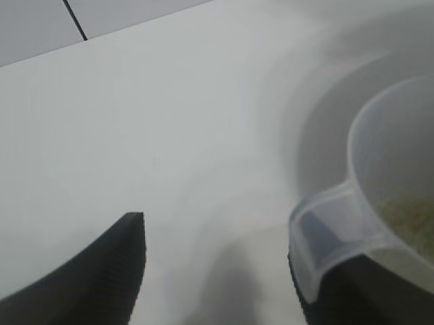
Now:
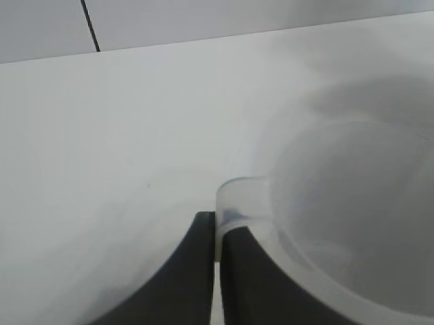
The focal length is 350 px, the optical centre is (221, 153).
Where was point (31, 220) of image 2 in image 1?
[44, 213]
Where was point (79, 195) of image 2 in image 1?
[87, 182]
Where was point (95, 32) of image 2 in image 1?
[79, 23]
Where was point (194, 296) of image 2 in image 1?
on the gripper
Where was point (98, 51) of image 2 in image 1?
[85, 39]
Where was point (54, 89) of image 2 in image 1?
[48, 85]
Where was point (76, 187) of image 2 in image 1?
[84, 175]
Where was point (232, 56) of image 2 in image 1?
[222, 22]
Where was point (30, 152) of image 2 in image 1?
[33, 149]
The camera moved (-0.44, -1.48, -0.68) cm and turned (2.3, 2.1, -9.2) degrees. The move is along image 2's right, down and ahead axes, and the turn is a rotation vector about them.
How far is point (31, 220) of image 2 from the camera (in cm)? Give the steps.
Same point in image 1: (44, 213)
Lens distortion: small
Without the rotation = (44, 213) rotated by (-2.3, -2.1, 9.2) degrees = (18, 198)
Disparity in y = 198 − 220 = -22 px
Pixels from centre = 198 − 153 = 45 px
Depth = (focal length × move down − pixels from centre × move ahead) ÷ disparity = (350 × (-1.48) − 45 × (-0.68)) ÷ (-22) = (-518 − (-30.6)) ÷ (-22) = -487.4 ÷ (-22) = 22.2 cm
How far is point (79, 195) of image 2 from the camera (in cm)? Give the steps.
Same point in image 1: (87, 182)
Lens distortion: small
Without the rotation = (87, 182) rotated by (-2.3, -2.1, 9.2) degrees = (68, 173)
Disparity in y = 173 − 195 = -22 px
Pixels from centre = 173 − 153 = 20 px
Depth = (focal length × move down − pixels from centre × move ahead) ÷ disparity = (350 × (-1.48) − 20 × (-0.68)) ÷ (-22) = (-518 − (-13.6)) ÷ (-22) = -504.4 ÷ (-22) = 22.9 cm
